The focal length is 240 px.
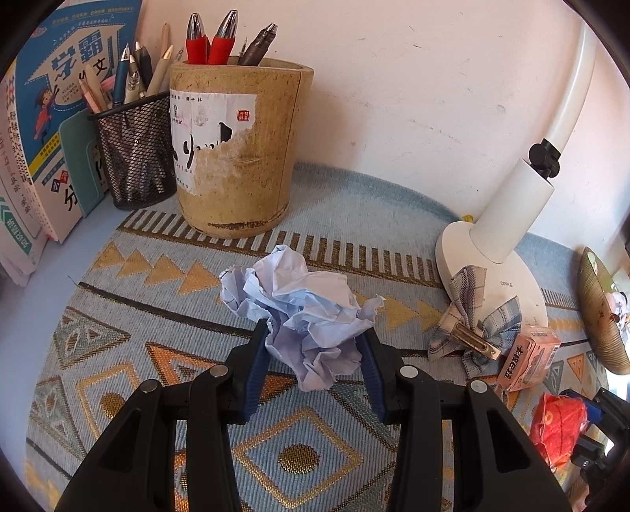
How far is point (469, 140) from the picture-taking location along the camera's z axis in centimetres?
20.0

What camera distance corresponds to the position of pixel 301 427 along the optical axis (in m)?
0.110

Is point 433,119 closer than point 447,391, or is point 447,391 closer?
point 447,391

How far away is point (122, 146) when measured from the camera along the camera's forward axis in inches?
6.08

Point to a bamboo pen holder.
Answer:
(236,154)

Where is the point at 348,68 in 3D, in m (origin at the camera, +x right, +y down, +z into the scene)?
(0.033, -0.178, 0.168)

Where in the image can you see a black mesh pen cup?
(136, 154)

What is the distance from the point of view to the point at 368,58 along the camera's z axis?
157mm

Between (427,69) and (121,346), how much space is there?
0.332 m

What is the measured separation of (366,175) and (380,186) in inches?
0.75

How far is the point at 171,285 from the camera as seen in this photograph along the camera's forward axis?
0.496ft

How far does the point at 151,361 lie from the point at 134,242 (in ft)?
0.361

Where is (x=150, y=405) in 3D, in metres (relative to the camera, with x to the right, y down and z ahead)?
(-0.047, 0.041, 0.050)

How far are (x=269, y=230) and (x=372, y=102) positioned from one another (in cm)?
15.8

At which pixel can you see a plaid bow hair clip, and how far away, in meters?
[470, 335], 0.113 meters

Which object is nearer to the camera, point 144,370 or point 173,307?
point 144,370

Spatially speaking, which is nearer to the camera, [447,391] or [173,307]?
[447,391]

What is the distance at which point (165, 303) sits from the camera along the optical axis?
0.141 meters

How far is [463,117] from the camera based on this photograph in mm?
184

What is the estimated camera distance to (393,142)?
221 mm
